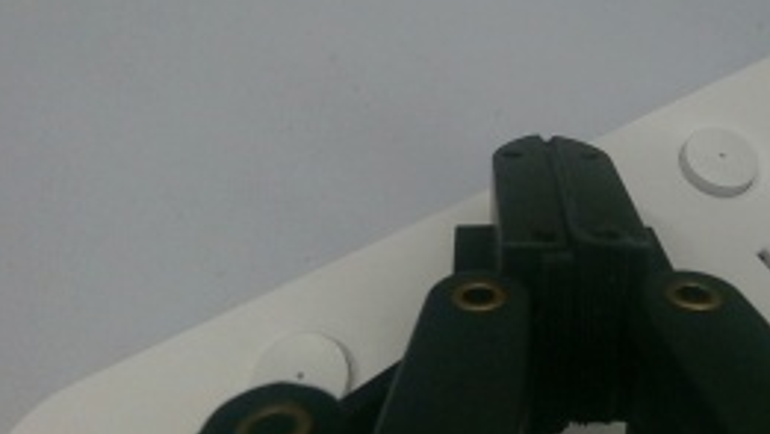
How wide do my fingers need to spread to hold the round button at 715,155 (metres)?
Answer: The width of the round button at 715,155 is 0.014 metres.
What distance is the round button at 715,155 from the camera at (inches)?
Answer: From where the picture was taken, the round button at 715,155 is about 4.8 inches away.
